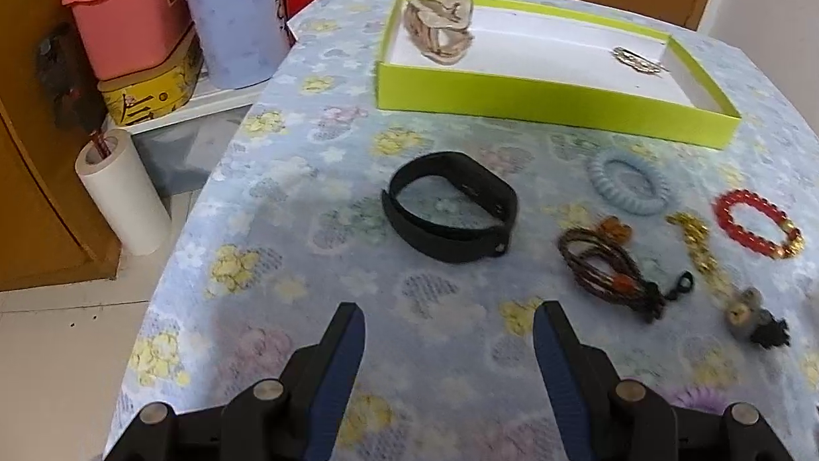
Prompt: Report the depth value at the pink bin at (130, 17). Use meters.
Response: approx. 0.501 meters

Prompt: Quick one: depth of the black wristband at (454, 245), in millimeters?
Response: approx. 175 millimeters

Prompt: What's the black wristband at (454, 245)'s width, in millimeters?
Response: approx. 66 millimeters

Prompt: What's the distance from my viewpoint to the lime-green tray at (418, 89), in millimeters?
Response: approx. 245 millimeters

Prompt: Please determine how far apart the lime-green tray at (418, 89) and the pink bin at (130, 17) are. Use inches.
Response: approx. 25.8 inches

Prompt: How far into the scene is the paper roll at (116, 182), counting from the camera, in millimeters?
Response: approx. 567 millimeters

